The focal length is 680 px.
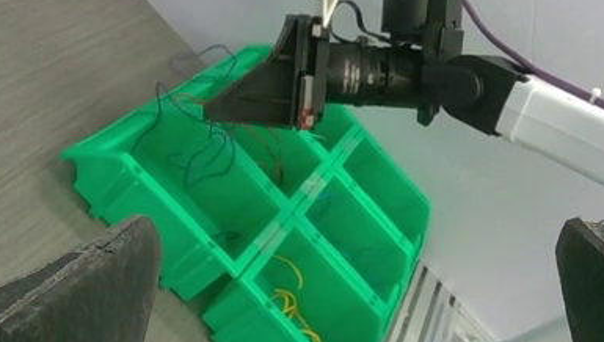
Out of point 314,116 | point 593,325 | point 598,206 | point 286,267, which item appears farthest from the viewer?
point 598,206

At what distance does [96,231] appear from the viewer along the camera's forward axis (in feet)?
2.061

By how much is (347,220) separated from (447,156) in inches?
6.89

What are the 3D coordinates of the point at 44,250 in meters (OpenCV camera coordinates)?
(-0.208, 0.064, 0.586)

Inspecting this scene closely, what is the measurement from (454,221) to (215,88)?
371 mm

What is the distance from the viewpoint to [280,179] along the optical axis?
808mm

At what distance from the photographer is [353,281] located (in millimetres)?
701

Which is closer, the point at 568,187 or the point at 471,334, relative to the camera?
the point at 568,187

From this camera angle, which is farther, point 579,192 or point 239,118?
point 579,192

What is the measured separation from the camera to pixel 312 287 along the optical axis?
713 millimetres

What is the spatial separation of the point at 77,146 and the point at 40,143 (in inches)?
1.75

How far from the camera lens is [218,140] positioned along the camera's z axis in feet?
2.230

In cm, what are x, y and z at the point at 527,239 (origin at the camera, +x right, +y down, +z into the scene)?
(30.5, 9.2, 88.6)

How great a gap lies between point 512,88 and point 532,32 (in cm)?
24.7

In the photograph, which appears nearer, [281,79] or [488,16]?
[281,79]

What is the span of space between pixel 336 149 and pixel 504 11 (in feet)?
0.846

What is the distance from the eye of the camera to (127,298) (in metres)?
0.132

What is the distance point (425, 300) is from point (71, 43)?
0.543 m

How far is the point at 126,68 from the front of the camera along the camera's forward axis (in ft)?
2.543

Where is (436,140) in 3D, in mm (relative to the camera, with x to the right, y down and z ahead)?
(178, -40, 875)

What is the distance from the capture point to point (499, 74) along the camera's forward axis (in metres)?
0.543

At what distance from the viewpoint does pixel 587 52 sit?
2.476ft

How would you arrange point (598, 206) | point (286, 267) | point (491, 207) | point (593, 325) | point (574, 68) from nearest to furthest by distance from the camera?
point (593, 325) → point (286, 267) → point (574, 68) → point (598, 206) → point (491, 207)
